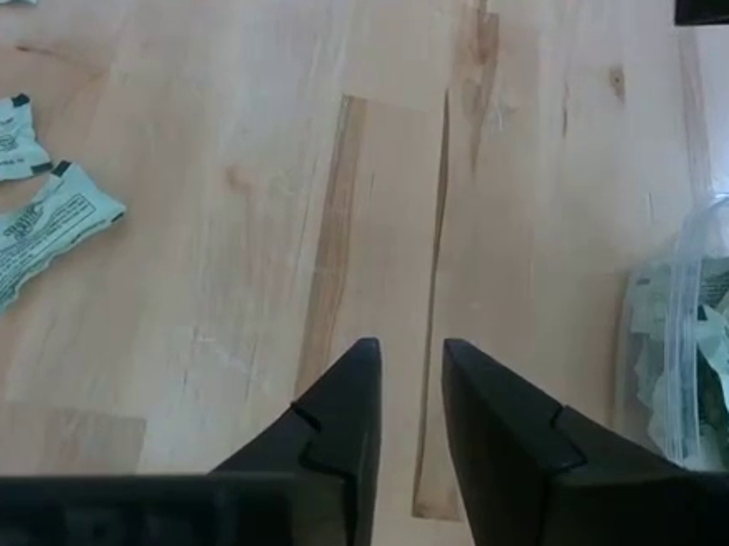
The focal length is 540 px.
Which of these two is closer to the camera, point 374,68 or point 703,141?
point 374,68

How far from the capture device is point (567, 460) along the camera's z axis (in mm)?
62

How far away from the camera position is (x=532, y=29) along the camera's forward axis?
0.831ft

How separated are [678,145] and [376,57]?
14.6cm

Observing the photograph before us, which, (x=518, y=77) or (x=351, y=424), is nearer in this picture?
(x=351, y=424)

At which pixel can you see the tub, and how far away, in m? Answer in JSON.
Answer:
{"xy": [675, 336], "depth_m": 0.172}

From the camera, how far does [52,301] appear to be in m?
0.17

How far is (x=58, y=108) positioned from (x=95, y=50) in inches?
1.11

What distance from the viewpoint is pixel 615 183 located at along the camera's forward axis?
0.769ft

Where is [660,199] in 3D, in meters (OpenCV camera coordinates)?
(0.131, -0.032, 0.237)

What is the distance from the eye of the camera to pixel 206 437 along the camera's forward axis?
17.0 centimetres

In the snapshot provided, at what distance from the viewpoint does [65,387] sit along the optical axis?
0.17 metres

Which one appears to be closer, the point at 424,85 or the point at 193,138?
the point at 193,138

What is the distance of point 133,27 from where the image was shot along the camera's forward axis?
0.689 ft

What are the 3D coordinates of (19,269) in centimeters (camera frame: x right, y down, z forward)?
(-10.7, -0.1, 16.9)

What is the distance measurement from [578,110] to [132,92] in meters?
0.19

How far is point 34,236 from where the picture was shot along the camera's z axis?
0.564 ft

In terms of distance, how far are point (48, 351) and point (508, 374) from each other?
14.6cm
